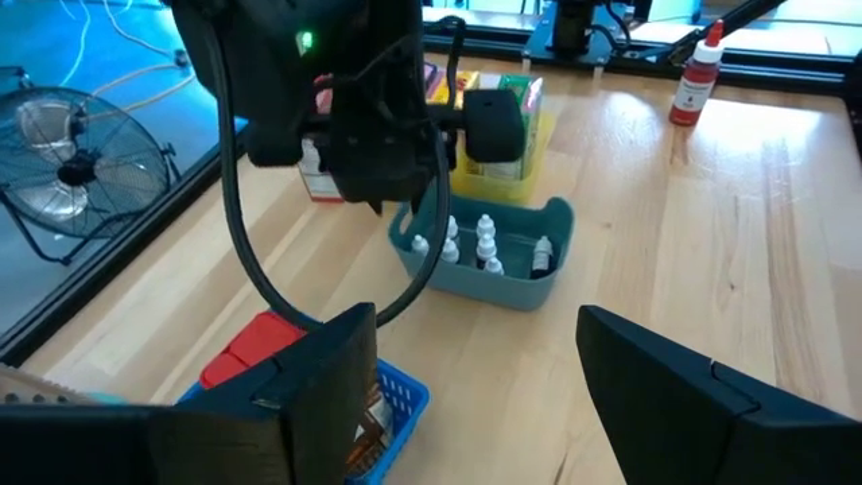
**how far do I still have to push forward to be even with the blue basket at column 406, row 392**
It's 6.2 inches.

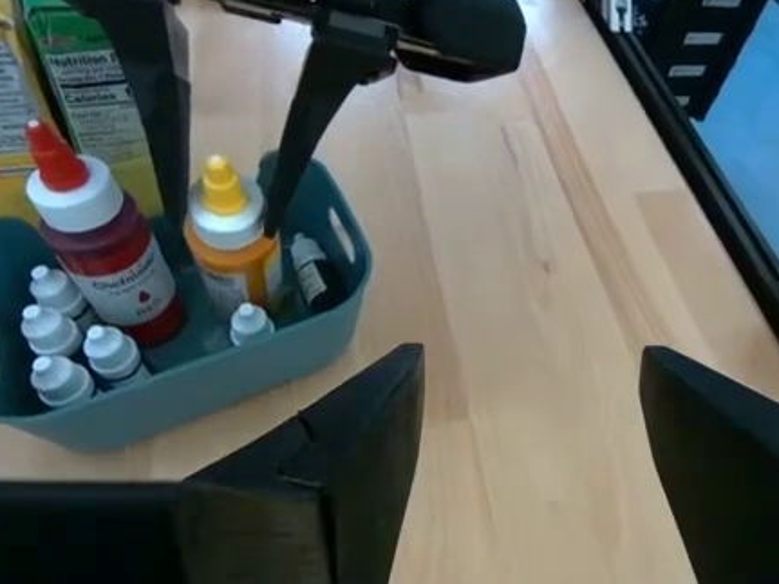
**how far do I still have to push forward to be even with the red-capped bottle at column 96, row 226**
It's 4.5 inches.

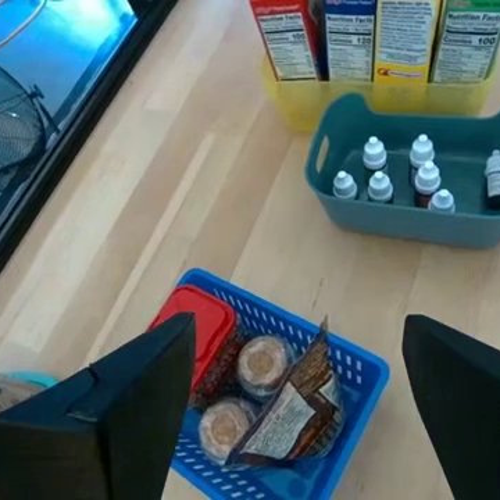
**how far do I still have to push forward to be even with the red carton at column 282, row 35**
It's 11.8 inches.

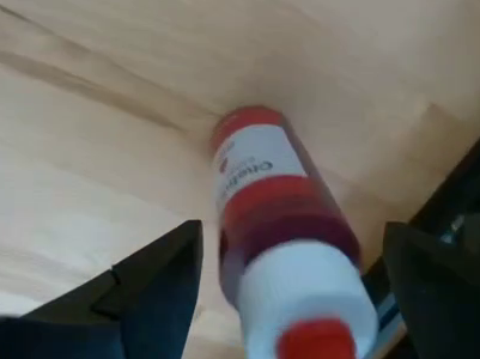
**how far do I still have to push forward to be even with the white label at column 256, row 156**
It's 0.5 inches.

